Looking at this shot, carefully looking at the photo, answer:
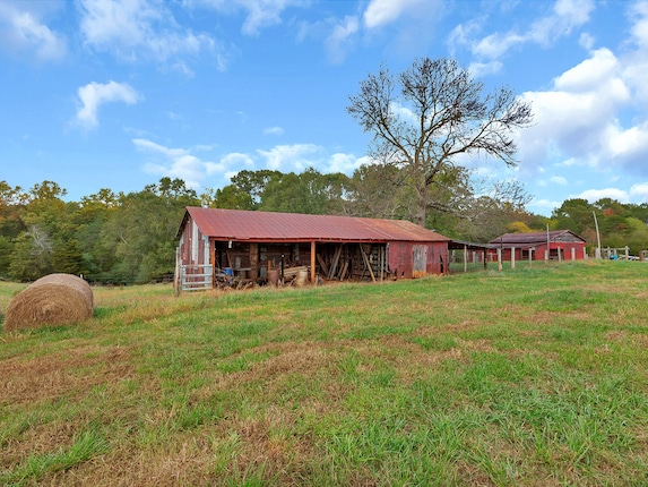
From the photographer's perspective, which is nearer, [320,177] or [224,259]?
[224,259]

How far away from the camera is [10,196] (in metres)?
54.5

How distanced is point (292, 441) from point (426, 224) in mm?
36489

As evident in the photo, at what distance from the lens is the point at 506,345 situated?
522 cm

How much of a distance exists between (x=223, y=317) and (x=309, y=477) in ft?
20.3

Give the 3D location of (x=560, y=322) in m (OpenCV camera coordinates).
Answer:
(4.42, 1.47, 6.72)

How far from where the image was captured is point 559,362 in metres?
4.38

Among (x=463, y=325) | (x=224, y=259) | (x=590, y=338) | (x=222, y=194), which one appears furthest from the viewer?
(x=222, y=194)

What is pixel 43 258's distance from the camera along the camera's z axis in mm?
39297

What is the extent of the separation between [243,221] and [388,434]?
16037 millimetres

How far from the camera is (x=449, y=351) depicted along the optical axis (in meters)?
5.02

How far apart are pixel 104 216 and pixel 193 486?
178 feet

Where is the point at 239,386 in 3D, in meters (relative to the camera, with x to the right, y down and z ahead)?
(-0.92, 1.56, 3.91)

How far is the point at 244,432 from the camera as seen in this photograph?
116 inches

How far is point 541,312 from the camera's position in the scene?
312 inches

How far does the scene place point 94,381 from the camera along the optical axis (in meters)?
4.20

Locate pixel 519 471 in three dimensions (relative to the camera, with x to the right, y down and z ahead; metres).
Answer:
(1.32, 1.54, 2.43)

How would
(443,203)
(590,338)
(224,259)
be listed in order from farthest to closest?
(443,203)
(224,259)
(590,338)

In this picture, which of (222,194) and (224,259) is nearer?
(224,259)

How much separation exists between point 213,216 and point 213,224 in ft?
4.49

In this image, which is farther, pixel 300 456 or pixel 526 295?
pixel 526 295

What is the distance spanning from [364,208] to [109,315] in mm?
26346

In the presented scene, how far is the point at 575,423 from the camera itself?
2.99 metres
